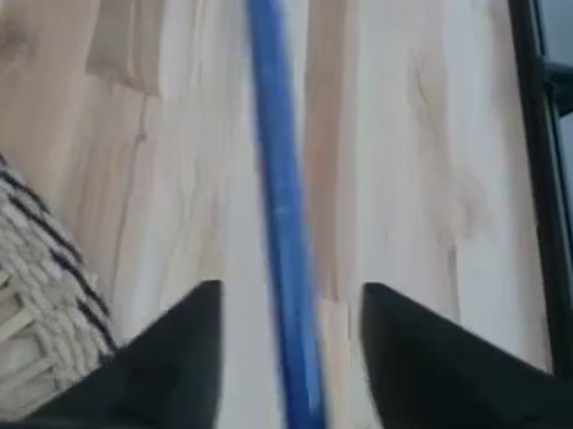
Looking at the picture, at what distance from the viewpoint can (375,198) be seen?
36.5 centimetres

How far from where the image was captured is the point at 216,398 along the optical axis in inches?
3.84

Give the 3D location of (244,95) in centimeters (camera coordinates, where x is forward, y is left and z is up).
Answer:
(33.0, 2.5, 7.0)

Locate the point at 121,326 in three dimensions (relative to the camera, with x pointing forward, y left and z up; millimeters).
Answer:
(242, 72, -49)

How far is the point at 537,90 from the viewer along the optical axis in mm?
514

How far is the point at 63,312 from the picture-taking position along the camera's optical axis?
0.742 ft

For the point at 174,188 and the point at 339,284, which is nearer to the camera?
the point at 174,188

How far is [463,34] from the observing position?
1.629ft

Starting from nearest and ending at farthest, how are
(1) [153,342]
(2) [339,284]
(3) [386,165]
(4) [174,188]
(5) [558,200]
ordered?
(1) [153,342], (4) [174,188], (2) [339,284], (3) [386,165], (5) [558,200]

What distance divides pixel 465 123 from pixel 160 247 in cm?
28.6

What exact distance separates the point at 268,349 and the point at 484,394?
8.80 inches

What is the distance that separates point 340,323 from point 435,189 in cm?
13.8

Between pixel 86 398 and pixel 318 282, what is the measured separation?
257mm

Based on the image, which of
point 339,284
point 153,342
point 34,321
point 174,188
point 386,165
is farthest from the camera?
point 386,165

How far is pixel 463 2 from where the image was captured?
20.27 inches

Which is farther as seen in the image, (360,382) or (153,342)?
(360,382)

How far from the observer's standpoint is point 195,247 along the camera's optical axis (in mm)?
277

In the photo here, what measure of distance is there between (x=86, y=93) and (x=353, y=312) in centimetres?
18.4

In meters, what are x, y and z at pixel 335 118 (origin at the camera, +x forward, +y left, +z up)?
(0.369, -0.031, 0.062)

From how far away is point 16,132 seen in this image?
0.245m

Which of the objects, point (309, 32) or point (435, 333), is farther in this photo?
point (309, 32)

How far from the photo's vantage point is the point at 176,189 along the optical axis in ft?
0.927

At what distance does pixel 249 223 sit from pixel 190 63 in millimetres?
97
